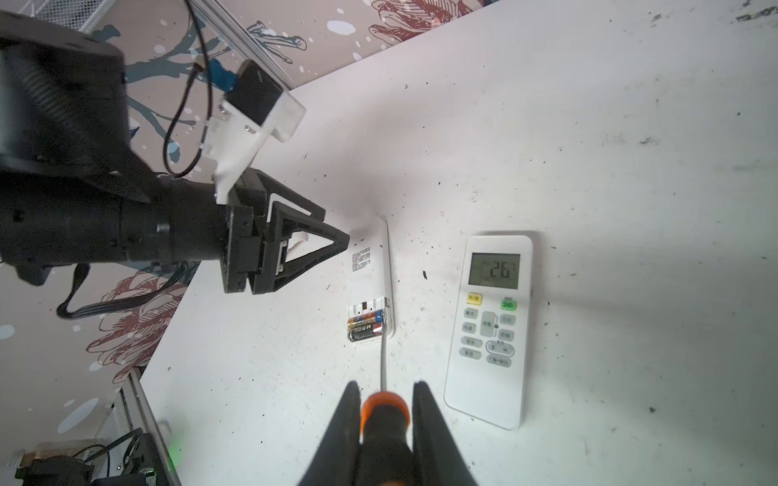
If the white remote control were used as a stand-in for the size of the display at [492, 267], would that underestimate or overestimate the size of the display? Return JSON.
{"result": "overestimate"}
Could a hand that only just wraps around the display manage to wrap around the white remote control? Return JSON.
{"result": "no"}
